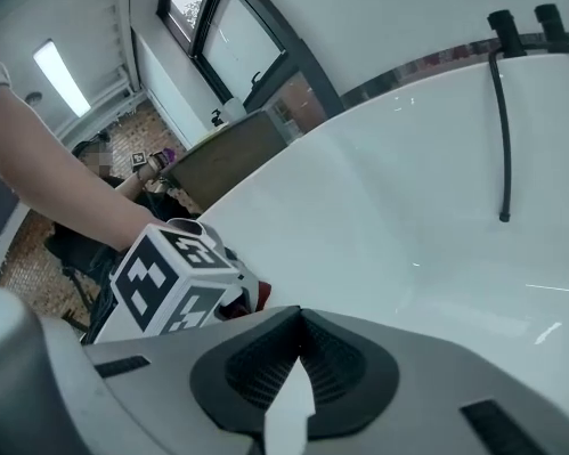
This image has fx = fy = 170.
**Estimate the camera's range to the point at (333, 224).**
Seen from the camera, the point at (333, 224) lies at a depth of 36.7 cm.

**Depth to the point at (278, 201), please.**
The point at (278, 201) is at a depth of 33.6 cm.

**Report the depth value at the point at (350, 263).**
Measured from the camera, the point at (350, 263) is 36.3 cm away.

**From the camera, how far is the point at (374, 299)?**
The point at (374, 299) lies at roughly 35.7 cm from the camera.

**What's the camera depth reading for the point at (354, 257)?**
The camera is separated from the point at (354, 257) by 36.6 cm.

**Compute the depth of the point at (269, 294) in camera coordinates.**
The camera sees the point at (269, 294) at a depth of 29.1 cm.

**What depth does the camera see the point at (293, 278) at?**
The point at (293, 278) lies at roughly 32.6 cm from the camera.

